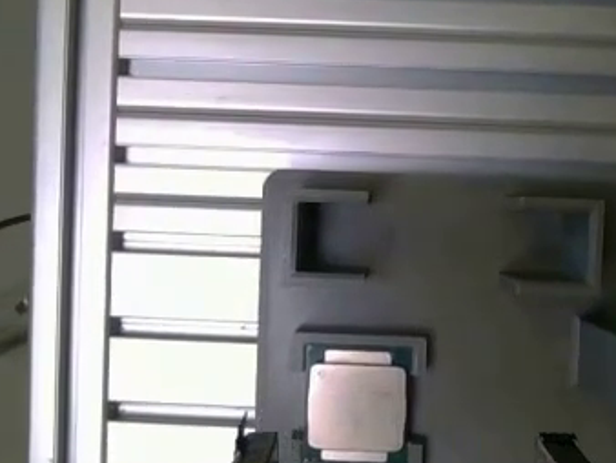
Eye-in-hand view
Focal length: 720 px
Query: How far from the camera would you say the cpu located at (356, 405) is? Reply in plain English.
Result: 30.9 cm.
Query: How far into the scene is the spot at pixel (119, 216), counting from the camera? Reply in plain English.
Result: Roughly 33.7 cm from the viewpoint.
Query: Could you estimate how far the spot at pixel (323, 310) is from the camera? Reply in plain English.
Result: Approximately 32.3 cm.
